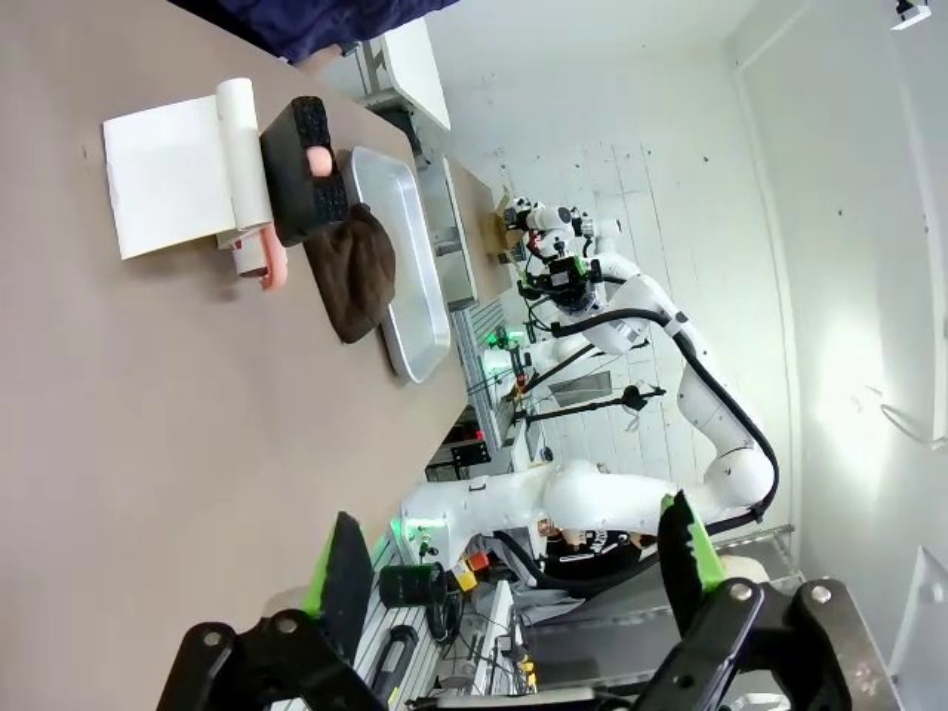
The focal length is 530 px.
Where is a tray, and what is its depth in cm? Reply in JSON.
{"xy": [379, 181], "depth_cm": 84.9}
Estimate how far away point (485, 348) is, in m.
2.372
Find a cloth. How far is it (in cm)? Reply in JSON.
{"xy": [350, 255], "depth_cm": 61.7}
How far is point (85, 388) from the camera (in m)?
0.255
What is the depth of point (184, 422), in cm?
34.0
